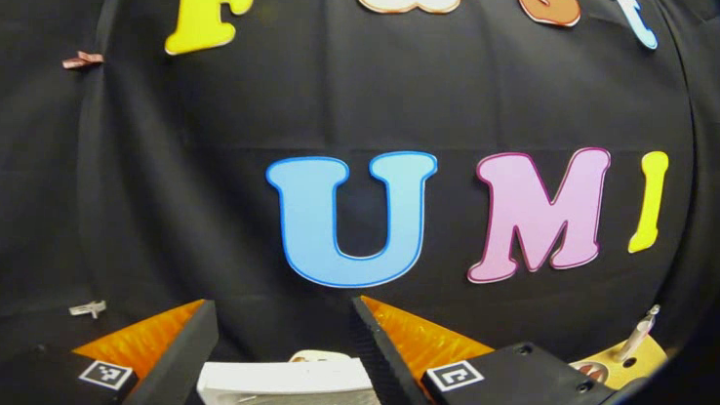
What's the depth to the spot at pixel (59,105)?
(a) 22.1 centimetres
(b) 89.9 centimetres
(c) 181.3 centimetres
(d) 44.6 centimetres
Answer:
(d) 44.6 centimetres
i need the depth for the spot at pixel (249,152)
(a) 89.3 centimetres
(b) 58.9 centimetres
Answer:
(b) 58.9 centimetres
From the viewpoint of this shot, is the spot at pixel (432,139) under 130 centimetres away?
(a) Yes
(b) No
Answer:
(a) Yes
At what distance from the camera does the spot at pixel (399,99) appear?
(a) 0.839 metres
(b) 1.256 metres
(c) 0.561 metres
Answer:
(c) 0.561 metres
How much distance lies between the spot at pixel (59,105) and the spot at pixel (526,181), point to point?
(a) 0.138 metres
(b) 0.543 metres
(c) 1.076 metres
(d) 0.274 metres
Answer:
(c) 1.076 metres
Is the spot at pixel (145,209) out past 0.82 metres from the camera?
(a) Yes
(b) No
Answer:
(b) No
